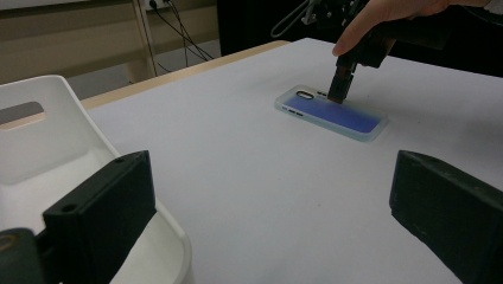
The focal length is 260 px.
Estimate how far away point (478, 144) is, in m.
0.310
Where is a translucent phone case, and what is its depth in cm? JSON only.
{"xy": [357, 121], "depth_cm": 35.1}
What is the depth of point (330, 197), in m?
0.246
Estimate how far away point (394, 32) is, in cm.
30.4
